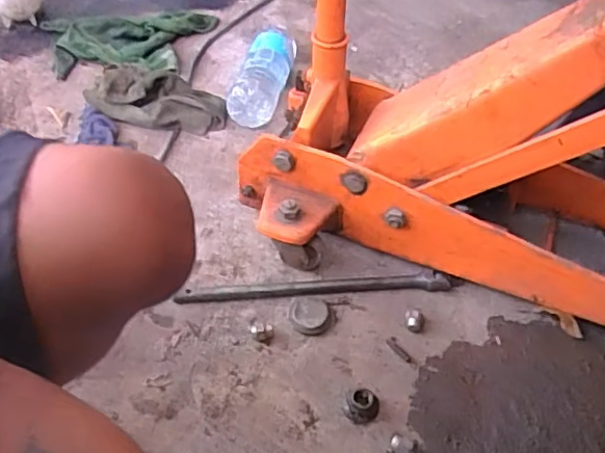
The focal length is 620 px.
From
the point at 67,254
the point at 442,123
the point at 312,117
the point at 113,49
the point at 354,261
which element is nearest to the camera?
the point at 67,254

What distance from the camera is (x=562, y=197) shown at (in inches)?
34.29

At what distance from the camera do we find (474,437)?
699 millimetres

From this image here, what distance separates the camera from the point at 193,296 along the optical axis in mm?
800

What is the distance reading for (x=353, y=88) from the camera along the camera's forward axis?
873 millimetres

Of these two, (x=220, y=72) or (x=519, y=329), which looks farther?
(x=220, y=72)

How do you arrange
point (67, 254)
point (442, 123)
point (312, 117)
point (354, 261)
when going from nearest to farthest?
point (67, 254) → point (442, 123) → point (312, 117) → point (354, 261)

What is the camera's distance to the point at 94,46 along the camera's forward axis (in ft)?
3.769

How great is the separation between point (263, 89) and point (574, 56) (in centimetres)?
54.5

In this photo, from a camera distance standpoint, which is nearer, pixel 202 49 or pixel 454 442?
pixel 454 442

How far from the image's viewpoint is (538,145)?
2.135ft

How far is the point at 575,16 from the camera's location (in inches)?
24.51

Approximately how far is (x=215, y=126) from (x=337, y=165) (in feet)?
1.094

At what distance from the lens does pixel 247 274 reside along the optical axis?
835 millimetres

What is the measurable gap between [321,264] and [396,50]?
0.552m

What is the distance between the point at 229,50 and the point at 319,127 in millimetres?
475

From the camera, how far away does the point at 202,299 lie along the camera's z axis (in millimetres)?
804

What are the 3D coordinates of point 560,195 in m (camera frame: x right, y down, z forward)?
(0.361, -0.043, 0.870)

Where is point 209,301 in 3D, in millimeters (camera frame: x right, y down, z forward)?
(-120, 97, 805)

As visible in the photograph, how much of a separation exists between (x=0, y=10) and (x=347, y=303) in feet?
2.925

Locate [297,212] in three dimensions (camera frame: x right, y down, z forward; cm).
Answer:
(-0.6, -1.7, 77.4)

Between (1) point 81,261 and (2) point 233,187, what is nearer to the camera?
(1) point 81,261

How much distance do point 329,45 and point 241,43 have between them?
1.700 ft
